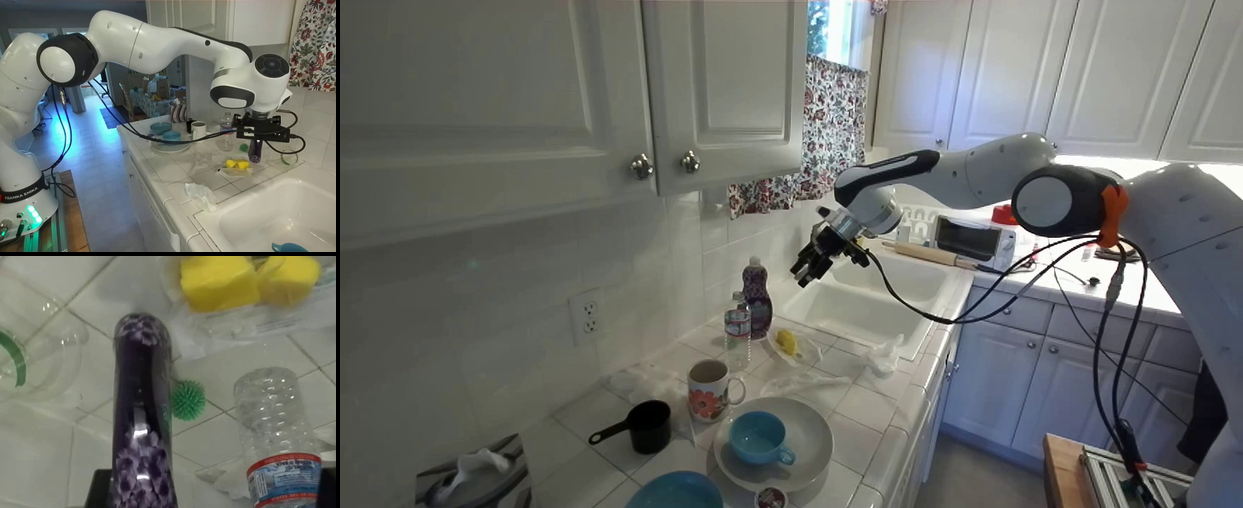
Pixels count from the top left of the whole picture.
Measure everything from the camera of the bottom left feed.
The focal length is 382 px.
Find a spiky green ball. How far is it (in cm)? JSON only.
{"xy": [188, 400], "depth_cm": 37.2}
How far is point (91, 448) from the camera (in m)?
0.457
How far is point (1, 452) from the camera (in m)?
0.372
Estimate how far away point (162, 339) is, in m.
0.287
